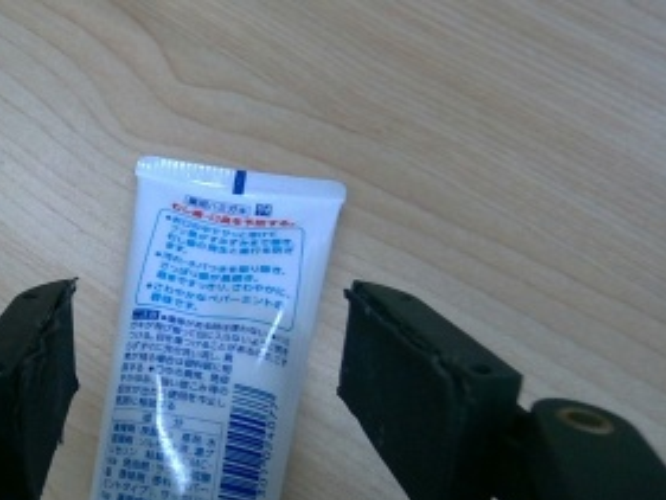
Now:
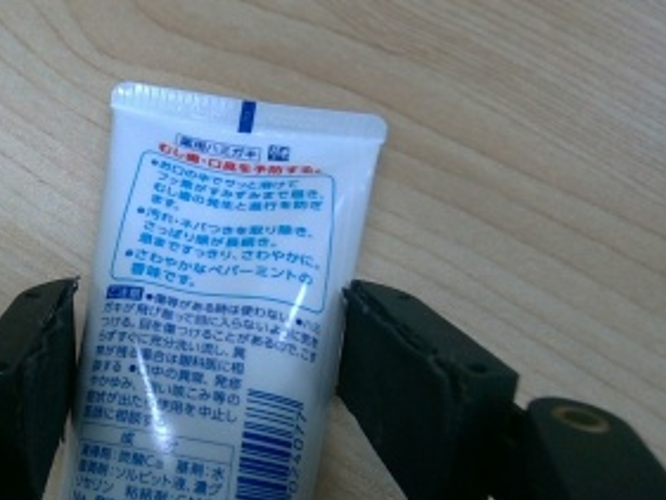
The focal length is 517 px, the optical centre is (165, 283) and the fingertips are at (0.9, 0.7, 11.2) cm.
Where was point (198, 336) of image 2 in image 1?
[198, 346]
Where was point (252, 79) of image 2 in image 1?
[244, 152]
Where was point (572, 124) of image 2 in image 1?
[494, 186]
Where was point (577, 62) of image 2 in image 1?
[498, 139]
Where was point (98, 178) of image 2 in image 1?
[125, 228]
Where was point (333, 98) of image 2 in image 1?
[307, 166]
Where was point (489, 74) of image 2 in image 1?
[429, 148]
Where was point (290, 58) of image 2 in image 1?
[274, 135]
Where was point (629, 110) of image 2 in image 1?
[539, 175]
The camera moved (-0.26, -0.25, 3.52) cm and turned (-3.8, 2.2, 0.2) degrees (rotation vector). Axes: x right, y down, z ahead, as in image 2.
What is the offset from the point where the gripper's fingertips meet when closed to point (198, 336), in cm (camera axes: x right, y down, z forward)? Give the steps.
In image 1: (198, 346)
Lens distortion: small
Without the rotation = (198, 346) rotated by (3.8, -2.2, -0.2) degrees = (178, 311)
Parallax in y = 311 − 336 = -25 px
Pixels from centre = 311 − 283 = 28 px
Depth = (focal length × move down − pixels from centre × move ahead) ÷ parallax = (517 × (-0.25) − 28 × 3.52) ÷ (-25) = (-129.25 − 98.56) ÷ (-25) = -227.81 ÷ (-25) = 9.1 cm
Right of the camera = (x − centre x) × depth ÷ focal length = (198 − 165) × 9.1 ÷ 517 = 0.6 cm
Down from the camera = (y − centre y) × depth ÷ focal length = (336 − 283) × 9.1 ÷ 517 = 0.9 cm
Offset = (right, down, depth) − fingertips = (0.6, 0.9, 9.1) − (0.9, 0.7, 11.2) = (-0.3, 0.2, -2.1) cm
Between the fingers? yes
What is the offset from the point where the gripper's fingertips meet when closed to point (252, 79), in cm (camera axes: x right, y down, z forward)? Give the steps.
In image 1: (244, 152)
Lens distortion: small
Without the rotation = (244, 152) rotated by (3.8, -2.2, -0.2) degrees = (225, 115)
Parallax in y = 115 − 79 = 36 px
Pixels from centre = 115 − 283 = -168 px
Depth = (focal length × move down − pixels from centre × move ahead) ÷ parallax = (517 × (-0.25) − (-168) × 3.52) ÷ 36 = (-129.25 − (-591.36)) ÷ 36 = 462.11 ÷ 36 = 12.8 cm
Right of the camera = (x − centre x) × depth ÷ focal length = (252 − 165) × 12.8 ÷ 517 = 2.2 cm
Down from the camera = (y − centre y) × depth ÷ focal length = (79 − 283) × 12.8 ÷ 517 = -5.1 cm
Offset = (right, down, depth) − fingertips = (2.2, -5.1, 12.8) − (0.9, 0.7, 11.2) = (1.3, -5.8, 1.6) cm
Between the fingers? no
